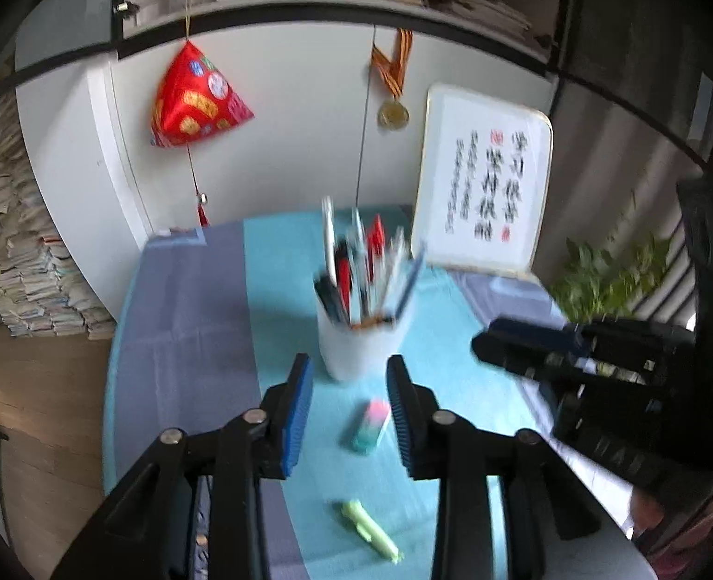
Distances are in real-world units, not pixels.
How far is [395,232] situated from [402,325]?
232 millimetres

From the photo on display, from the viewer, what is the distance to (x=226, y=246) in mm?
358

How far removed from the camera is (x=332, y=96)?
46.0cm

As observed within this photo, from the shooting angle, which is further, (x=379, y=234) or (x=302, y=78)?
(x=302, y=78)

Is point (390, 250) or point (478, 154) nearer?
point (390, 250)

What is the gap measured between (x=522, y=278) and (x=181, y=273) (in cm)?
47.6

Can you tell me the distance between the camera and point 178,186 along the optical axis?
19.72 inches

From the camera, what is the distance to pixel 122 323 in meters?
0.255

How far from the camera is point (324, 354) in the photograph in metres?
0.238

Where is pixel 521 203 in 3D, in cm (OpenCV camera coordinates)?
(22.5, -11.8, 32.8)

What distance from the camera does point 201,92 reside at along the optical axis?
302 millimetres

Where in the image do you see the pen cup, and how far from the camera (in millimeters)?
[358, 344], 195 millimeters

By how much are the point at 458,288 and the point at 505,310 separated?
6.9cm

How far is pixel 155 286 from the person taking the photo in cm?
30.0

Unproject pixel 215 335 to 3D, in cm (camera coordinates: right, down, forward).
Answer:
(-14.7, 4.7, 26.9)

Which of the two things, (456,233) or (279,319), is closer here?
(279,319)

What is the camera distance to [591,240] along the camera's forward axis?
0.572m

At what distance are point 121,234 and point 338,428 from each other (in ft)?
2.019
